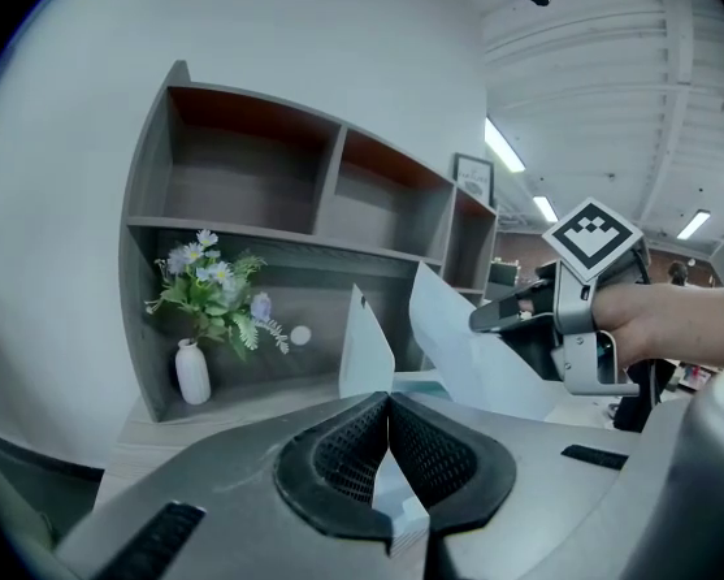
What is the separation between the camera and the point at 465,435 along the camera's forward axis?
5.7cm

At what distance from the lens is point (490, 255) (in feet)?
1.921

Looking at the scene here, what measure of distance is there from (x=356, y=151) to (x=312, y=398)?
55.0 cm

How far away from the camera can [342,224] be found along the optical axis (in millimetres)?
462

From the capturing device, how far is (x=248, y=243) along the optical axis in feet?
1.182

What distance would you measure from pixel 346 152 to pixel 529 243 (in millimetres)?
5645

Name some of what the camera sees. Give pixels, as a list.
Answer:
- sheet (463,355)

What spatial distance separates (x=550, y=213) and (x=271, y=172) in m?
4.589

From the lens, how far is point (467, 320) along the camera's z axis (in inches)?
8.88

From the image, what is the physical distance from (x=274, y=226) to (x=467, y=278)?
638 millimetres

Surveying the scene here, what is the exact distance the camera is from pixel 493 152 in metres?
2.157

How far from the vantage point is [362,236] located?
1.615 ft

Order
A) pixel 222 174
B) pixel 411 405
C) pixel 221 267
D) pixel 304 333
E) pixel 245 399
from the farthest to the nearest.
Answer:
1. pixel 304 333
2. pixel 245 399
3. pixel 222 174
4. pixel 221 267
5. pixel 411 405

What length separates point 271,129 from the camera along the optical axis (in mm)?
307

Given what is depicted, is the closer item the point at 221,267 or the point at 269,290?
the point at 221,267

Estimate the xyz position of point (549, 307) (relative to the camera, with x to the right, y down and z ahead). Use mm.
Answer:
(172, 15, 135)

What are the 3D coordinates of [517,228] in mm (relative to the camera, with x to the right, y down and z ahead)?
(3978, -1648, 4055)

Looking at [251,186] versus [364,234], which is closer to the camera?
[251,186]
